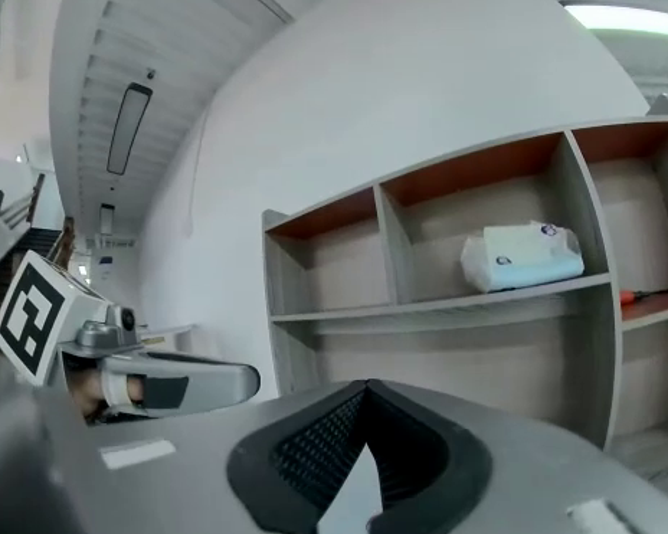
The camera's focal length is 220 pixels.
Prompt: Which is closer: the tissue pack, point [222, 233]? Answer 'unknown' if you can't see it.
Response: That's the tissue pack.

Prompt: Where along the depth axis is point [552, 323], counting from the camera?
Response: Maybe 252 mm.

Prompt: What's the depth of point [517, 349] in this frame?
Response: Estimated at 286 mm.

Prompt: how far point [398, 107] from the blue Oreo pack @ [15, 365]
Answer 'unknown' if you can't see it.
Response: unknown

